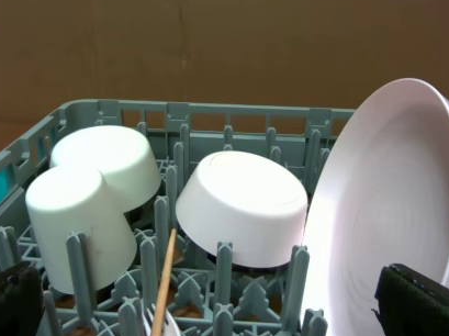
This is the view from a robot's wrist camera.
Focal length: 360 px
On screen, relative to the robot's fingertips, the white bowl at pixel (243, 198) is higher.
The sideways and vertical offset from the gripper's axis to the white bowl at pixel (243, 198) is 1 inch right and 3 inches down.
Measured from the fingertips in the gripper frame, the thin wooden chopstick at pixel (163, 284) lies 1 inch left, 5 inches down and 5 inches forward.
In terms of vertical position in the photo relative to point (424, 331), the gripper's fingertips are further up.
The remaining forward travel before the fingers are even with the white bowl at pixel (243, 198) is 7 inches.
